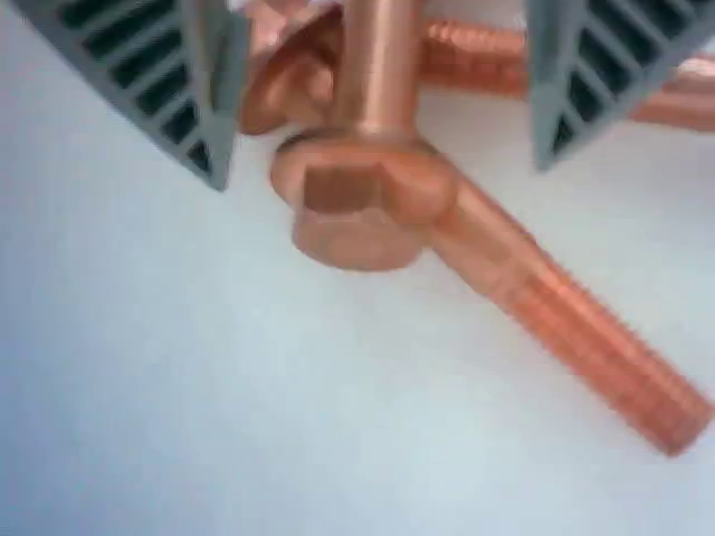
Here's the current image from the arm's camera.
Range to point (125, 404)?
about 16.9 cm

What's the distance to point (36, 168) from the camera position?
about 15.6 cm

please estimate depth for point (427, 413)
about 15.7 cm

